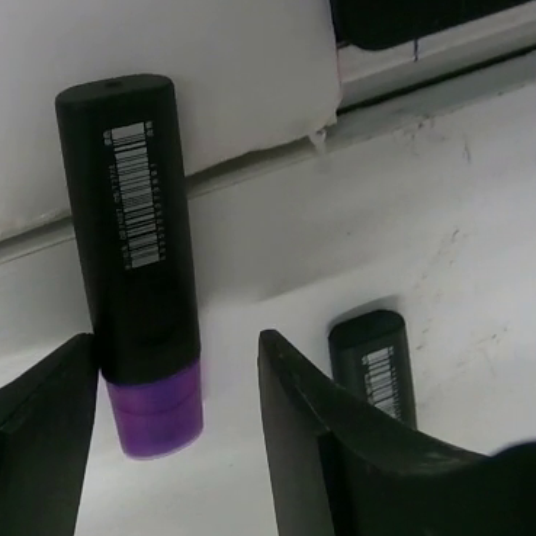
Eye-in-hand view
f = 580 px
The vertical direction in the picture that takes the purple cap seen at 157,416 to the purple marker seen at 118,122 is up.
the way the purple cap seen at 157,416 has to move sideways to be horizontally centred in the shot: right.
